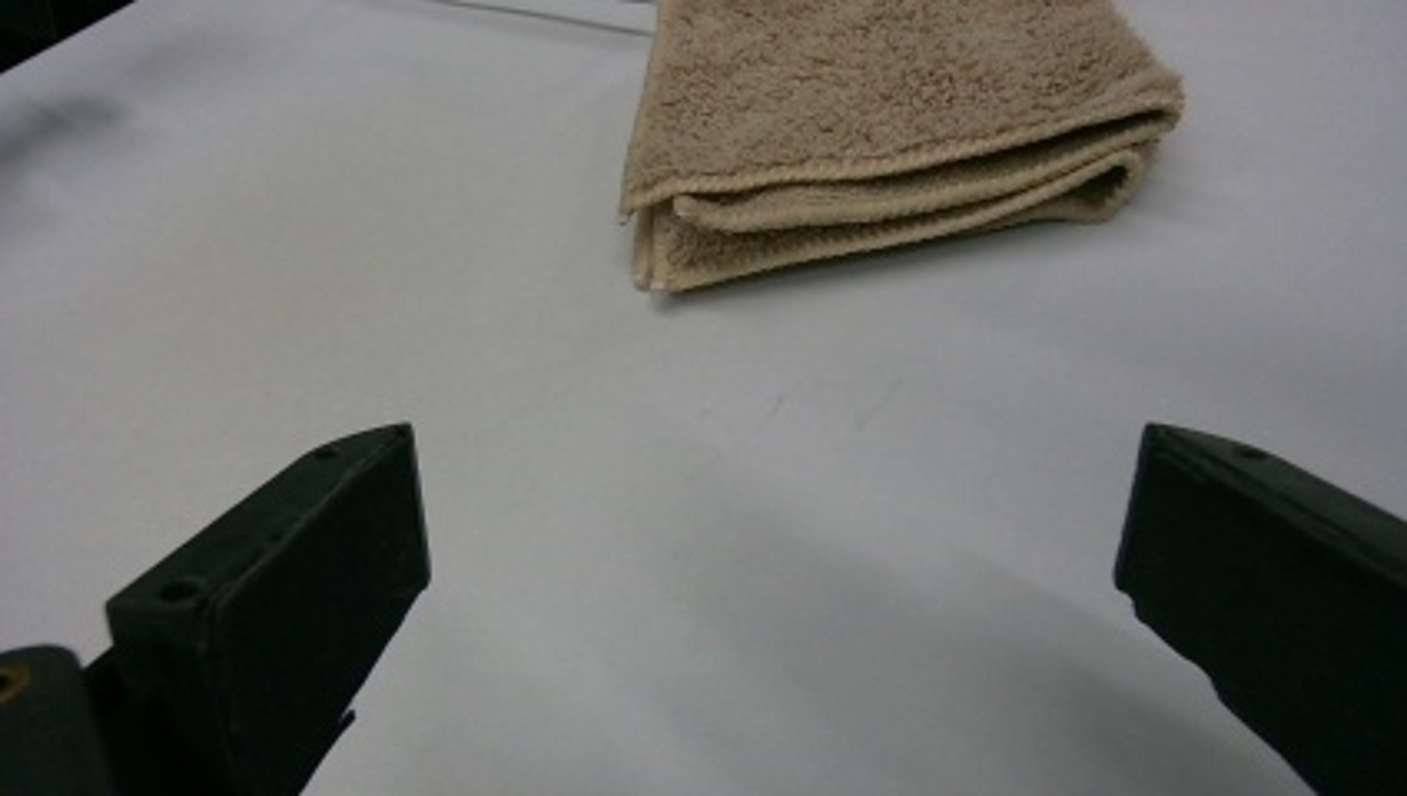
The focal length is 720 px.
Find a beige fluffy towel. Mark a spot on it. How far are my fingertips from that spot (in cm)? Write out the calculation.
Where the fingertips would meet: pixel (759, 439), depth ≈ 11.2 cm
Beige fluffy towel: pixel (857, 124), depth ≈ 17.9 cm
Ahead = object depth - fingertip depth = 17.9 - 11.2 = 6.7 cm
Right of the fingertips ≈ 3.0 cm
Down from the fingertips ≈ -7.5 cm
Straight-line distance = √(ahead² + right² + down²) = √(6.7² + 3.0² + (-7.5)²) = 10.5 cm
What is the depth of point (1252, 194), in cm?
15.9
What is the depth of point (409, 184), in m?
0.258
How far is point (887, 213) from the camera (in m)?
0.166
